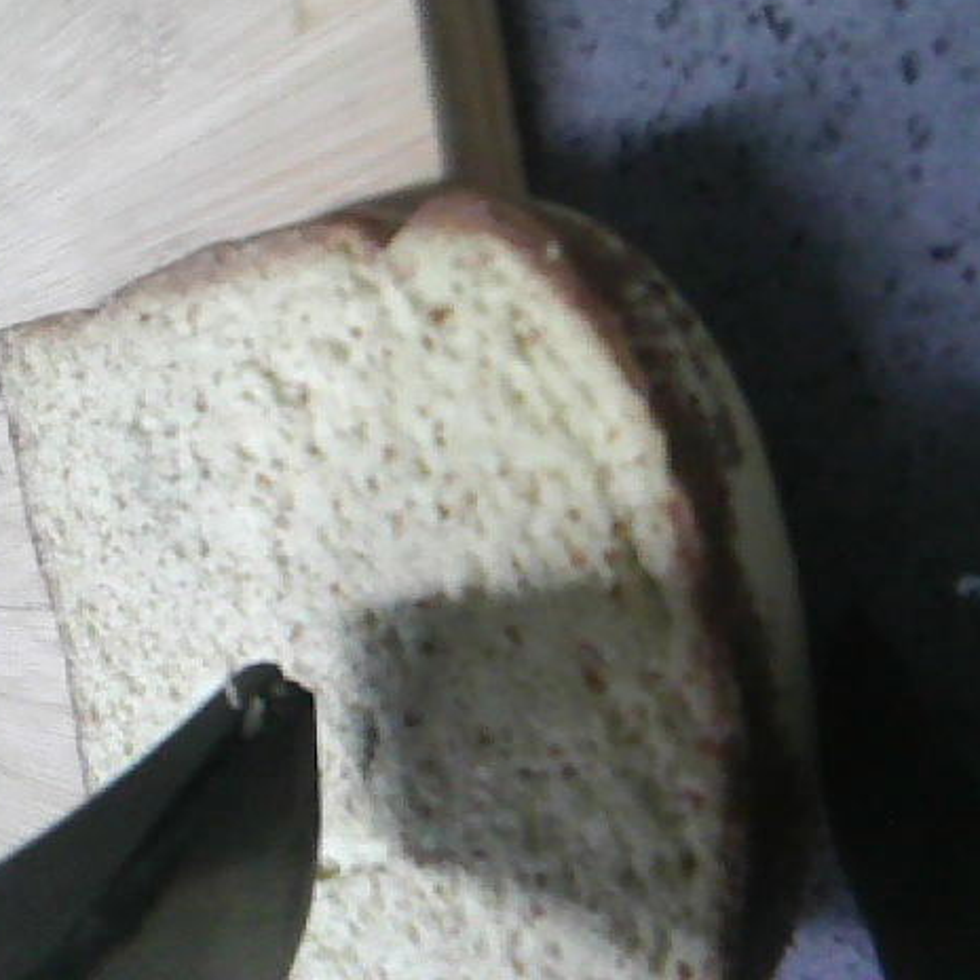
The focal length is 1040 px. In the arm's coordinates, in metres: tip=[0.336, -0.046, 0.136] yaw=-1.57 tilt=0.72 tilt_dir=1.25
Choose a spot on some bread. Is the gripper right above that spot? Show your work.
Bread: at (362, 450)
Going straight down, the gripper lands at: (567, 734)
Gap right in the image ≈ -0.026 m
Gap up in the image ≈ 0.031 m
Image right, in the arm's axes = (cos(yaw), sin(yaw)) = (cos(-1.57), sin(-1.57)) = (0.001, -1.000)
Image up, in the arm's axes = (-sin(yaw), cos(yaw)) = (1.000, 0.001)
Move = gap right × image right + gap up × image up = -0.026 × (0.001, -1.000) + 0.031 × (1.000, 0.001) = (0.031, 0.026) m
Target = tip + move = (0.336, -0.046) + (0.031, 0.026) = (0.367, -0.020) m
Length of the move = √(0.031² + 0.026²) = 0.040 m
Lined up (within 0.02 m)? 0.040 ≥ 0.02, so no
